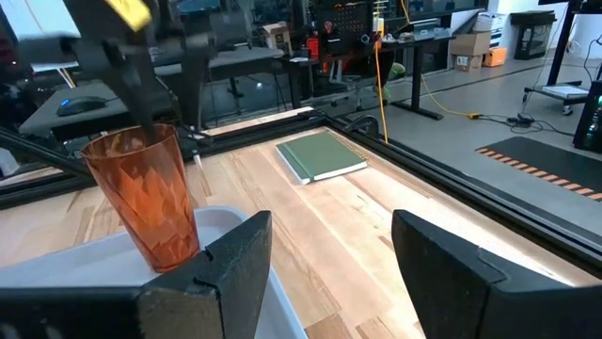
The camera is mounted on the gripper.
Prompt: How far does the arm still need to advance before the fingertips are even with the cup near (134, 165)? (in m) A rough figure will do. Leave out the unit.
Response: 0.17

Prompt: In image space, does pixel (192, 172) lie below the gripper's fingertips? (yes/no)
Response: No.

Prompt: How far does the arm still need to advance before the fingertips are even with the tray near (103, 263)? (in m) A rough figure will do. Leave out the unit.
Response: 0.22

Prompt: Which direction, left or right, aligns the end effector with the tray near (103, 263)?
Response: left

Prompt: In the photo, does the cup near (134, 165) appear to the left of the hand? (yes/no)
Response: Yes.

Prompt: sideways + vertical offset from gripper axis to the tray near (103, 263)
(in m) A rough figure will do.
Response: left 0.27, down 0.19

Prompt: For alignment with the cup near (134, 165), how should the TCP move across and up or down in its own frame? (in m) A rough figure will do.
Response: left 0.17, down 0.04

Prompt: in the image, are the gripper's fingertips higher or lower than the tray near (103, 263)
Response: Higher.

